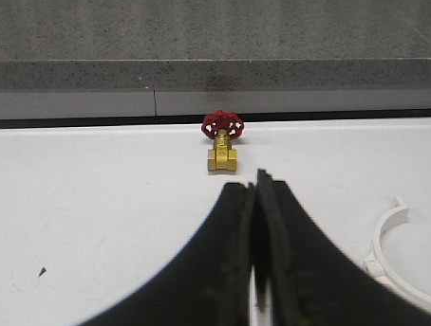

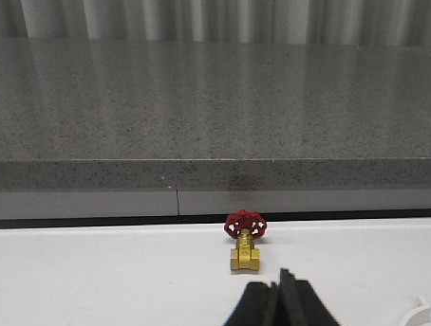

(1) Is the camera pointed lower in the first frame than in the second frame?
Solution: yes
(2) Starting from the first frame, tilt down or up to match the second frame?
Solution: up
